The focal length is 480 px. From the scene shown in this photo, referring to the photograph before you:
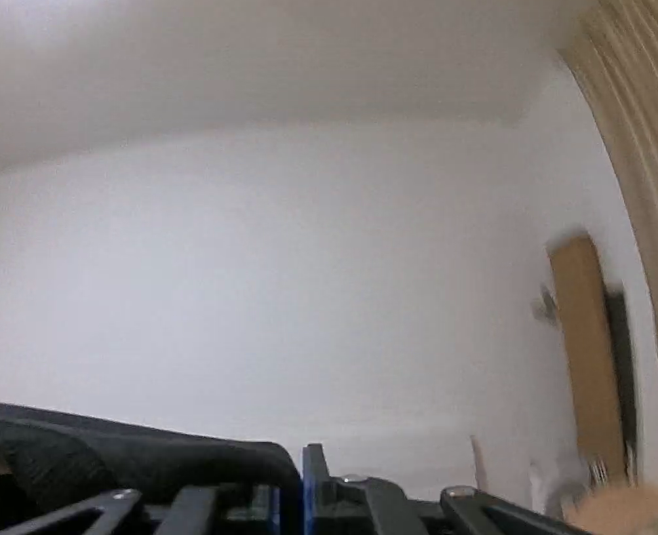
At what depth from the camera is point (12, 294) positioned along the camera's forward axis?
2.144 meters

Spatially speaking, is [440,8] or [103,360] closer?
[440,8]

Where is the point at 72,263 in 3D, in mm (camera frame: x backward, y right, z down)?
(-2205, -1278, -52)

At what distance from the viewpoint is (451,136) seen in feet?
8.226

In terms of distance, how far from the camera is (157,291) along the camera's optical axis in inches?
85.35

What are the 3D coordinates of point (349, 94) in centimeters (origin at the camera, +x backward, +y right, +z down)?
(-231.0, 11.1, -86.3)

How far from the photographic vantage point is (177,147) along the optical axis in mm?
2432

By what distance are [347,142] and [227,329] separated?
1.128 m

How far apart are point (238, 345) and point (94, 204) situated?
3.591 ft

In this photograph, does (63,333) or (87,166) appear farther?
(87,166)

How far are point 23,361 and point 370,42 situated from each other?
2.216 m

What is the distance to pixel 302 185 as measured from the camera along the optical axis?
2.375 metres

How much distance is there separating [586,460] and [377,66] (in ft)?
6.454

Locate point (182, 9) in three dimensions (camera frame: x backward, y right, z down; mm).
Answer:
(-1680, -548, -1047)

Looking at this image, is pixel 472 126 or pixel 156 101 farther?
pixel 472 126

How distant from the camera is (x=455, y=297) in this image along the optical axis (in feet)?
7.259

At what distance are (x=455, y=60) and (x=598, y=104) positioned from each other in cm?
68.8

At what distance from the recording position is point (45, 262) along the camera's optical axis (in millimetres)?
2205

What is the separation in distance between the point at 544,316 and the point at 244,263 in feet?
4.796

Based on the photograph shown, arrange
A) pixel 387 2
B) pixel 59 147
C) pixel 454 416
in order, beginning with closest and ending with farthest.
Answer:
1. pixel 387 2
2. pixel 454 416
3. pixel 59 147

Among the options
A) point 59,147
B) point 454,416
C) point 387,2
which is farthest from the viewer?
point 59,147

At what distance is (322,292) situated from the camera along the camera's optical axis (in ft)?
7.192

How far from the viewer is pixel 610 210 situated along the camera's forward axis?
1.805 metres
